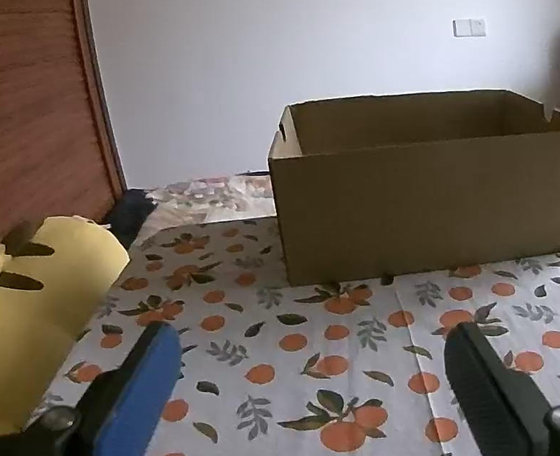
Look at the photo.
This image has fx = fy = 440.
Seen from the camera, the point at (339, 288) lies at a depth of 38 cm.
The point at (235, 43) sits 199 cm from the camera.
Relative to the camera, the point at (466, 54) is deeper than the point at (558, 443) by 185 cm.
Relative to the camera, the point at (109, 412) sits at a depth of 8 cm.
